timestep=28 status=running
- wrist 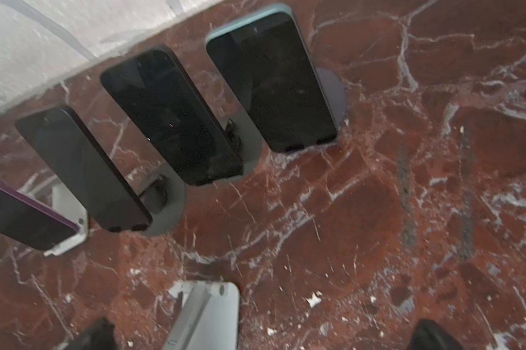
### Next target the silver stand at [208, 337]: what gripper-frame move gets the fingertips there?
Seen from the gripper's frame, the fingertips reach the silver stand at [208, 337] by moving 1.8 in to the left, 7.9 in down and 5.5 in forward.

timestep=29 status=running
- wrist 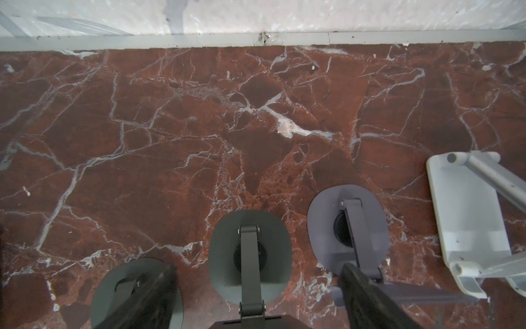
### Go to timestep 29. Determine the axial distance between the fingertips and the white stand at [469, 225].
Measured along the approach axis, the fingertips are short of the white stand at [469, 225] by 3.0 in.

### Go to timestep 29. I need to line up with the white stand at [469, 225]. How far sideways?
The off-center distance of the white stand at [469, 225] from the gripper centerline is 8.5 in to the right.

